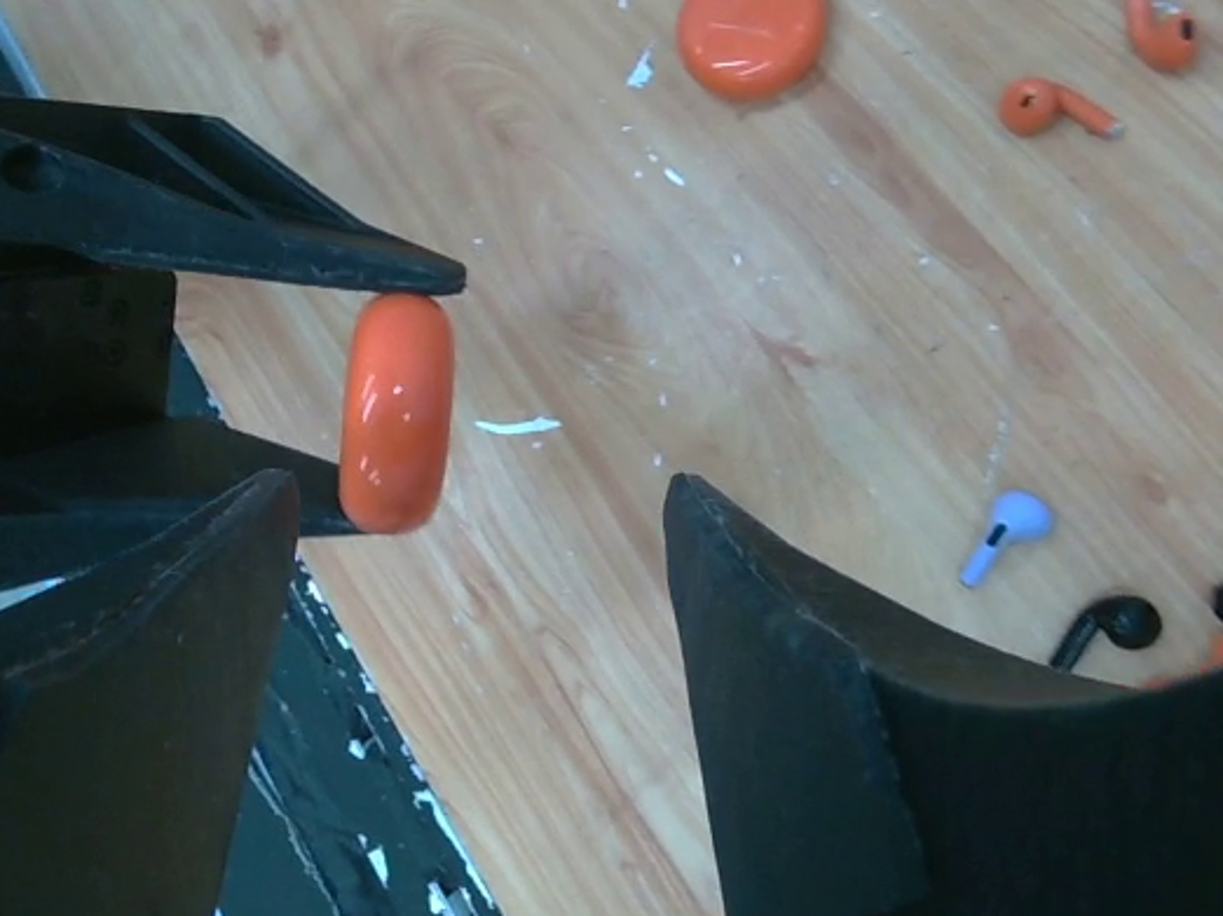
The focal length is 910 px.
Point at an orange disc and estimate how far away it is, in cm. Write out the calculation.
Location: (750, 26)
Edges: (678, 25), (825, 25)
Size in the image = 825 - 678 = 147 px
Real size ~ 4.8 cm
Depth = focal length * real size / size in the image = 910 * 4.8 / 147 = 29.7 cm
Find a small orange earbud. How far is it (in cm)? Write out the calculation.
Location: (1163, 31)
Edges: (1126, 0), (1192, 63)
Size in the image = sqrt((1192 - 1126)**2 + (63 - 0)**2) = 91 px
Real size ~ 2.7 cm
Depth = focal length * real size / size in the image = 910 * 2.7 / 91 = 27.0 cm
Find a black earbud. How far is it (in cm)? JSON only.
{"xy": [1130, 624], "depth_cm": 25.3}
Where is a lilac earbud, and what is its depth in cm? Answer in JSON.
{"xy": [1022, 518], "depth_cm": 26.4}
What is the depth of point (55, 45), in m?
0.459
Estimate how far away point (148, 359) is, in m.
0.222
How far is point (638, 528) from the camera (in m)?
0.321
